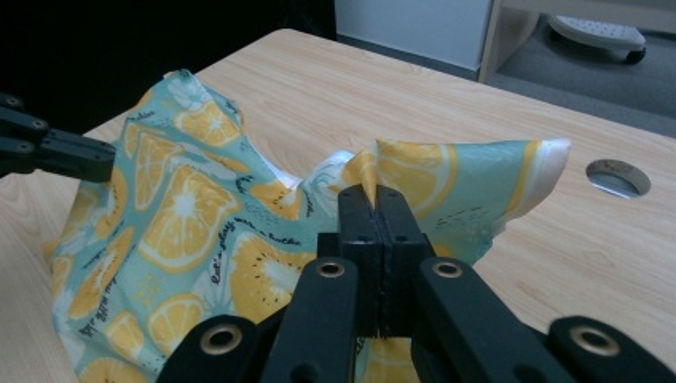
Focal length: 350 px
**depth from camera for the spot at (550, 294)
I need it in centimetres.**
25.1

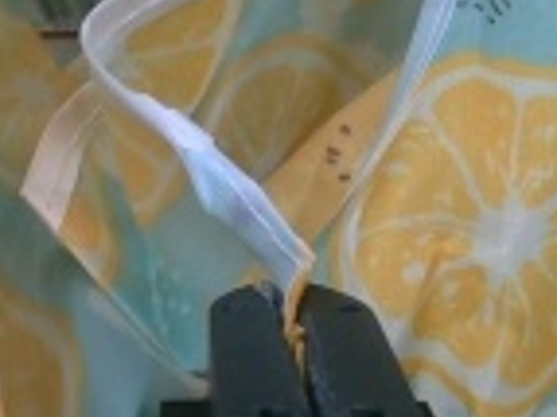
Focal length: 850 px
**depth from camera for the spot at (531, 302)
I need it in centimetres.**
12.3

